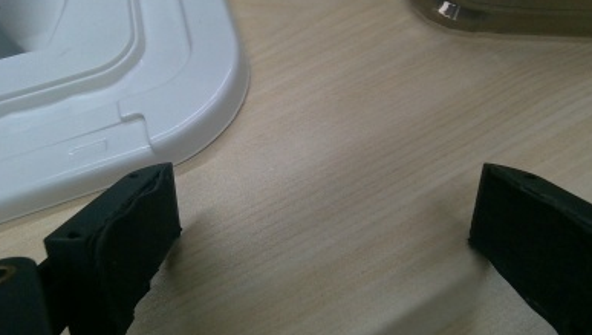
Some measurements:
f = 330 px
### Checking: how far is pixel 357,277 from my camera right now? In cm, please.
9.7

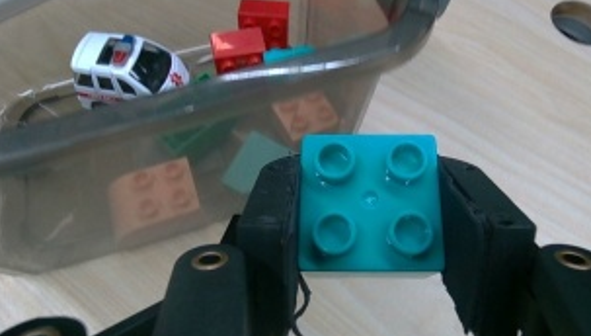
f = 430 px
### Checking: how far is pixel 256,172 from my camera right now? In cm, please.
19.9

